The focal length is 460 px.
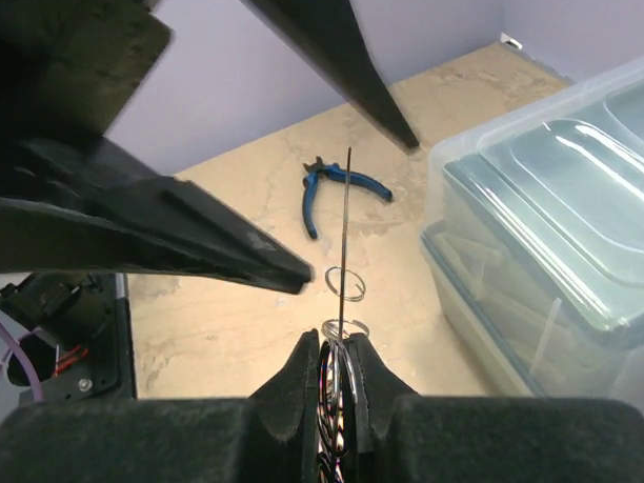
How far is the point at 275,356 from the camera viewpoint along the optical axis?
493mm

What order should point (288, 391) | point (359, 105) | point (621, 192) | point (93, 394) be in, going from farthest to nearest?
point (93, 394), point (621, 192), point (359, 105), point (288, 391)

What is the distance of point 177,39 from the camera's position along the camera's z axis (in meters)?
0.660

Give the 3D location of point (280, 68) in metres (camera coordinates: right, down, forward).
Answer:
(-0.066, -0.277, 0.738)

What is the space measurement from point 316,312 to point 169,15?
45.9 centimetres

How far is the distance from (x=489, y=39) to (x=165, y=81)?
582 mm

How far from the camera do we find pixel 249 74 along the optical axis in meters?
0.728

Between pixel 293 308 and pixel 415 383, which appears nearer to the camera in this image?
pixel 415 383

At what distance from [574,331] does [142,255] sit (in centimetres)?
22.3

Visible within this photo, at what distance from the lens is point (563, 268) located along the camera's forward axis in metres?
0.241

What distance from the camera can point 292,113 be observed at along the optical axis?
79.2 cm

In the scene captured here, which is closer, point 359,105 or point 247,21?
point 359,105

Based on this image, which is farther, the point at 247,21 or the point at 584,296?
the point at 247,21

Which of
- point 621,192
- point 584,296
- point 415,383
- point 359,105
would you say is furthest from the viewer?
point 415,383

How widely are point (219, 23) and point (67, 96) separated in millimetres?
629

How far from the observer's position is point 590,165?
0.271m

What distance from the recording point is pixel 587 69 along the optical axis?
67.4 cm

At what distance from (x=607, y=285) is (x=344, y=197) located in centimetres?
42.8

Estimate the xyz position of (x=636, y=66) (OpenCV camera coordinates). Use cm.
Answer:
(24.0, -13.4, 33.6)

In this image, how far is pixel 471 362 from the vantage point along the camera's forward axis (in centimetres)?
43.4

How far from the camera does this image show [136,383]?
1.689ft

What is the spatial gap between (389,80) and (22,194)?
808 millimetres

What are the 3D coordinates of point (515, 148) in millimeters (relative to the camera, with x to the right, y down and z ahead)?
(129, -62, 298)
